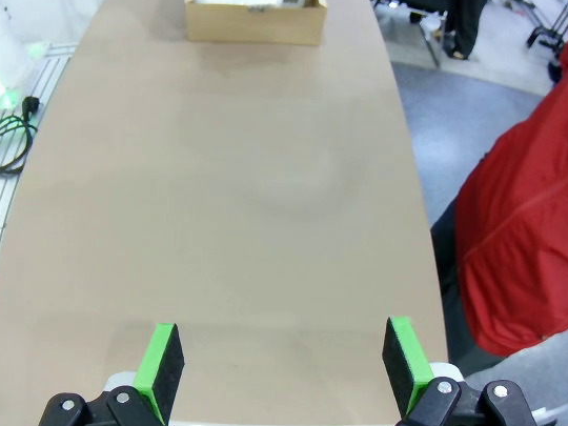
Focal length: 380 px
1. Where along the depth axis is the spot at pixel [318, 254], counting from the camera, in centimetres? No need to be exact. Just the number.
47
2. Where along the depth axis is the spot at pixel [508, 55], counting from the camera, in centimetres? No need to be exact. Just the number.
232
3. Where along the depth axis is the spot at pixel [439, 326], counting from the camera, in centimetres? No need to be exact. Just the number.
44
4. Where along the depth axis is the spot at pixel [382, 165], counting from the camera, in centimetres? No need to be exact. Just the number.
55
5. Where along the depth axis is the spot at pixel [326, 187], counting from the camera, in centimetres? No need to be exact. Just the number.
52
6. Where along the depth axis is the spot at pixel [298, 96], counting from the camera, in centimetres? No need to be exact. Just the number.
60
